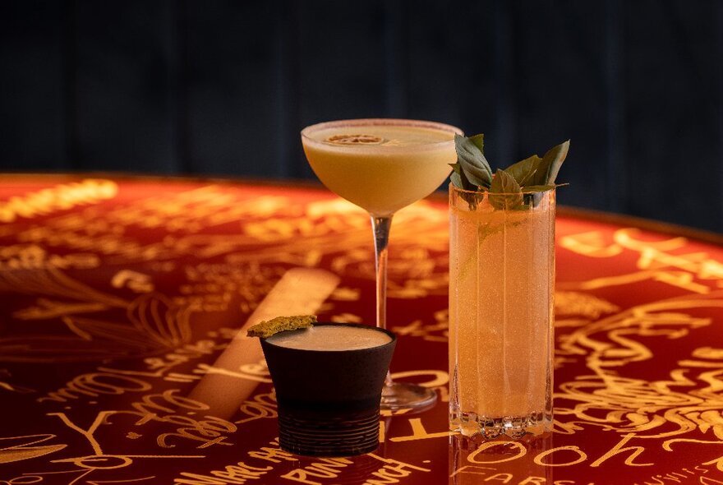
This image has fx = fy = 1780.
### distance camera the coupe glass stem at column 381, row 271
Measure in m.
Looks like 1.125 meters.

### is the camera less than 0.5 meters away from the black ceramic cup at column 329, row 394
no

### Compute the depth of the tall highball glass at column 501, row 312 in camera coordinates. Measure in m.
Roughly 0.976 meters from the viewpoint.

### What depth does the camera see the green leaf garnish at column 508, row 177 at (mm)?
963 millimeters, roughly.

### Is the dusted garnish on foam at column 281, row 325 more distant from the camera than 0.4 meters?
yes

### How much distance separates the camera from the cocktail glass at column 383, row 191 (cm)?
About 111.7 centimeters from the camera.

